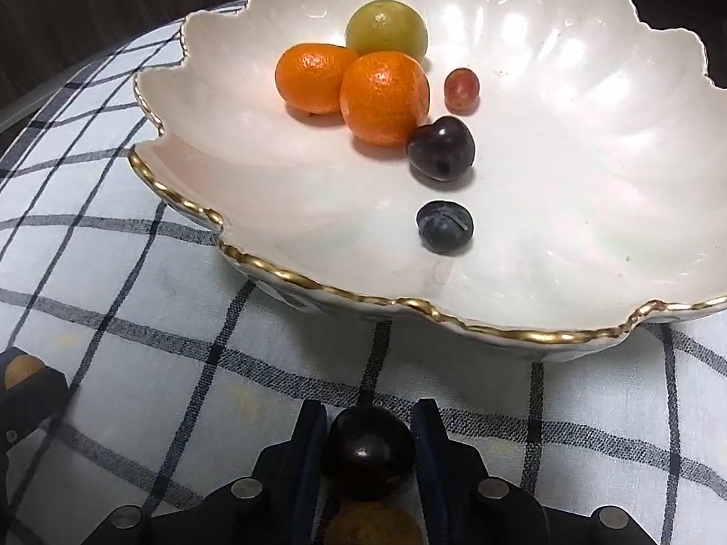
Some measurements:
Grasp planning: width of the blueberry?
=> 0.020 m.
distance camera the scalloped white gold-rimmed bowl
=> 0.156 m.
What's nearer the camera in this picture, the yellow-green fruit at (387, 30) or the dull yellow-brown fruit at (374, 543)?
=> The dull yellow-brown fruit.
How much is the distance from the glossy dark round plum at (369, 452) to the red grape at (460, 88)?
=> 0.177 m.
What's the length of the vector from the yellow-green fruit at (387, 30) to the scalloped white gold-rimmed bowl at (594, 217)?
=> 0.143 m.
